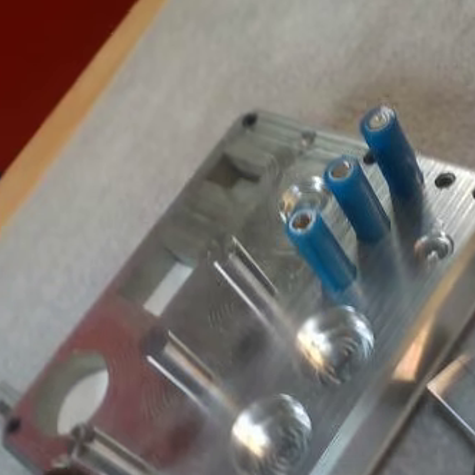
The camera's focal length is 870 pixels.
**Write the position of the blue cylinder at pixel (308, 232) relative to the camera as x, y, z, in millimetres, using the axes x right, y forward, z up.**
29, 394, 11

